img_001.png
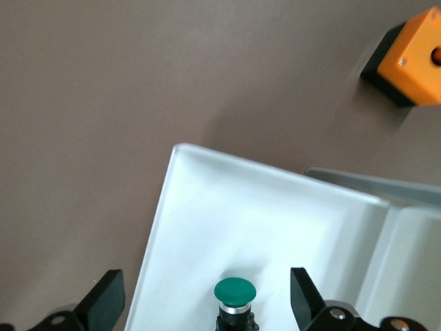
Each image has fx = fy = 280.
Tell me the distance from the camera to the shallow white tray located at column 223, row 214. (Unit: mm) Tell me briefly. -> About 274 mm from the camera.
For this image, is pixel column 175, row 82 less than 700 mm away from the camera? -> yes
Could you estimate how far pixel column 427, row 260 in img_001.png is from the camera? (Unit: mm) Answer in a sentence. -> It's roughly 218 mm from the lens.
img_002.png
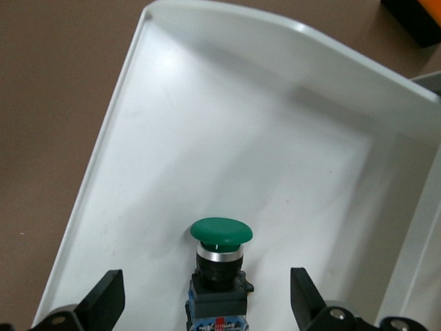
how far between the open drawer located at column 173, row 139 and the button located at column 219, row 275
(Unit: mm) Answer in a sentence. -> I'd say 90 mm.
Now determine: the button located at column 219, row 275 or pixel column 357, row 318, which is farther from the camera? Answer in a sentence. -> The button located at column 219, row 275 is farther.
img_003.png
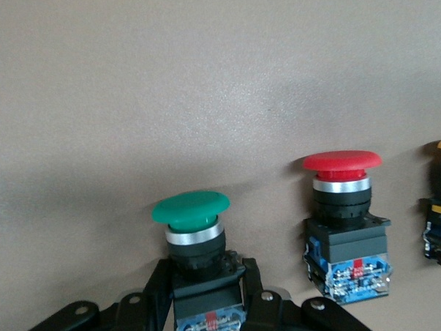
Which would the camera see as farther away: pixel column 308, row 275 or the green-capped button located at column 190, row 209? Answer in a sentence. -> That would be pixel column 308, row 275.
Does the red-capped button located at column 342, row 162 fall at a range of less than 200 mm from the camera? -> yes
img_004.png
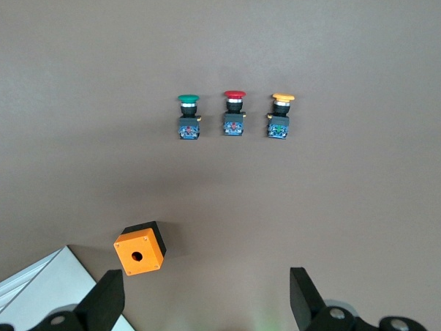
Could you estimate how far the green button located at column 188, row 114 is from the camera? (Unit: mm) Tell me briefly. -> 510 mm.
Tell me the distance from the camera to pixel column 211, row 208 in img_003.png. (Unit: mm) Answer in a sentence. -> Pixel column 211, row 208 in img_003.png sits about 130 mm away.
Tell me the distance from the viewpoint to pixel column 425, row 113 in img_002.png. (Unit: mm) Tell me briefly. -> Looks like 178 mm.
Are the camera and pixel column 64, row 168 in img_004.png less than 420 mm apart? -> no
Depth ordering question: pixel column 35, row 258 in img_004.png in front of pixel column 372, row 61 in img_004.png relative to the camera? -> no
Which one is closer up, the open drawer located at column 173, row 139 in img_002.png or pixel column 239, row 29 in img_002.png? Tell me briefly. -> Should be pixel column 239, row 29 in img_002.png.
